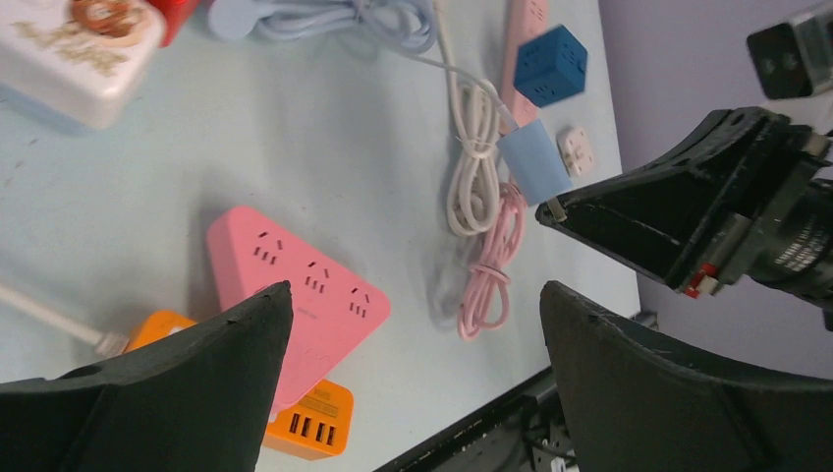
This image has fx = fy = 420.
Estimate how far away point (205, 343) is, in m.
0.089
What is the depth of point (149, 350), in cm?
8.6
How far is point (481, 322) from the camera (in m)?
0.418
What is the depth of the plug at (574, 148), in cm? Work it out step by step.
Physical size ≈ 6.7 cm
Endpoints: (568, 130), (584, 173)
Apparent size = √((584 - 568)² + (173 - 130)²) = 46 px
Depth = focal length · physical size / apparent size = 420 · 6.7 / 46 = 61.2 cm
